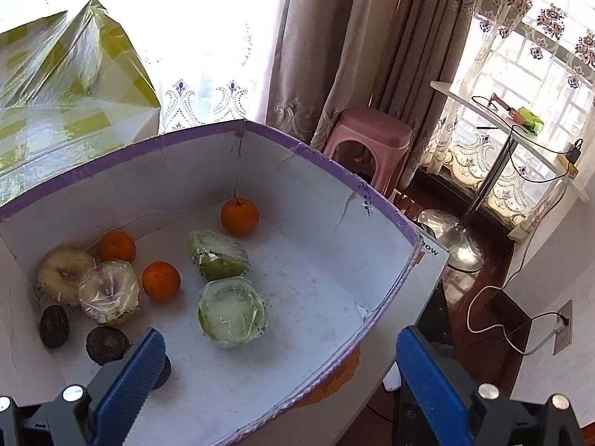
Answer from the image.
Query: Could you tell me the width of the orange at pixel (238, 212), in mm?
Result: Roughly 44mm.
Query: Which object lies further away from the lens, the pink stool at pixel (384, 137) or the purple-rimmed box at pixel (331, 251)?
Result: The pink stool is farther.
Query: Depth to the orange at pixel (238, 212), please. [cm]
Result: 32.8cm, roughly.
